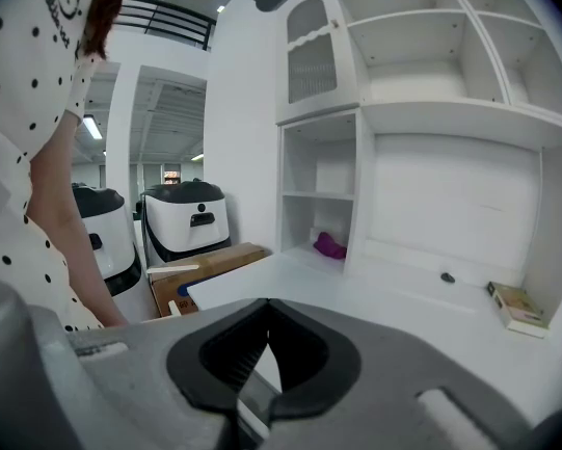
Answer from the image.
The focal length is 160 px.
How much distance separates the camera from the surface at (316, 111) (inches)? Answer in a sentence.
The camera depth at the surface at (316, 111) is 15.8 in.

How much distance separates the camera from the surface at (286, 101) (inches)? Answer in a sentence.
The camera depth at the surface at (286, 101) is 18.1 in.

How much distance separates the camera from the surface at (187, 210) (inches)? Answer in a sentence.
The camera depth at the surface at (187, 210) is 32.0 in.

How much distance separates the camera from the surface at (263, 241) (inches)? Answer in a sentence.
The camera depth at the surface at (263, 241) is 40.5 in.

